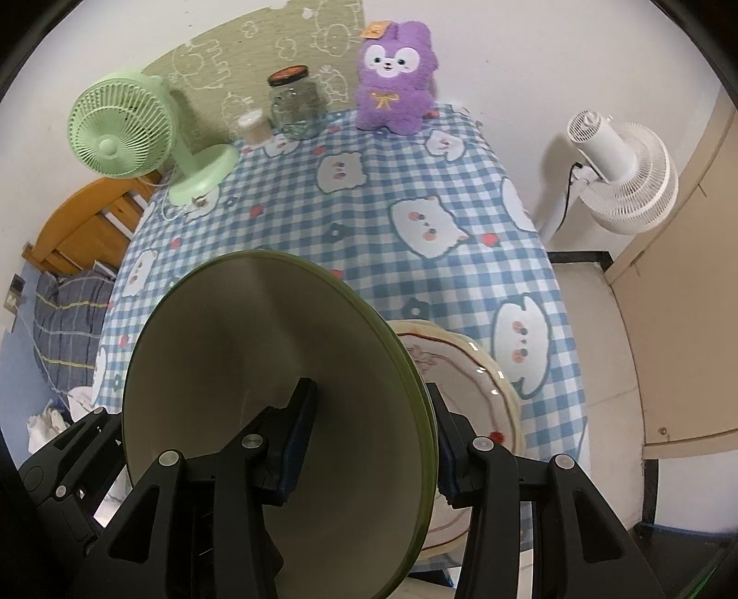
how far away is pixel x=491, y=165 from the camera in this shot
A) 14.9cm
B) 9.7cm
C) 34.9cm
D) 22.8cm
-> C
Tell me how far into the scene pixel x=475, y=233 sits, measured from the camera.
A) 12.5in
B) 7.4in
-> A
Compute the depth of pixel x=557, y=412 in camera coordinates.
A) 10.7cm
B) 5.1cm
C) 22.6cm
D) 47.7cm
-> C
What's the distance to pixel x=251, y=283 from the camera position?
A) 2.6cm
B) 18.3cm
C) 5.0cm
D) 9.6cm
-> D
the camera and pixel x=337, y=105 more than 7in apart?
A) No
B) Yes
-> B
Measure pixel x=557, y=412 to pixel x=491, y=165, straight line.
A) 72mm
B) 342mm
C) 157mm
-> B
